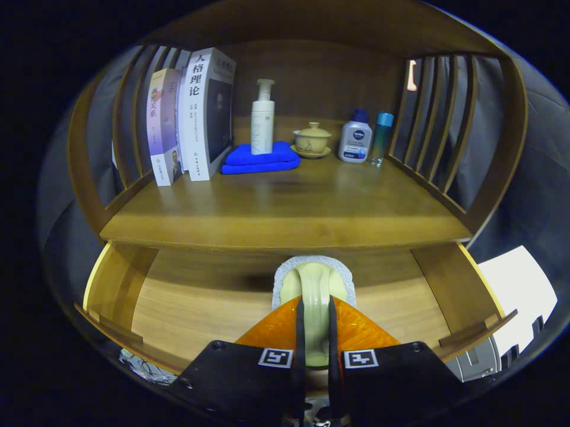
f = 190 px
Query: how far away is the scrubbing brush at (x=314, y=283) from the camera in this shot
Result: around 13.7 centimeters
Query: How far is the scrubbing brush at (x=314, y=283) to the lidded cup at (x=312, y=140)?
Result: around 31.2 centimeters
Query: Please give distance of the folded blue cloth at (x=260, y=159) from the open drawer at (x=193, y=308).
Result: around 28.6 centimeters
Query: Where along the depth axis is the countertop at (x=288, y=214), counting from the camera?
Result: around 21.8 centimeters
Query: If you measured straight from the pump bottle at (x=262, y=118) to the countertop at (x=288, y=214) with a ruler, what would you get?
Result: around 23.1 centimeters
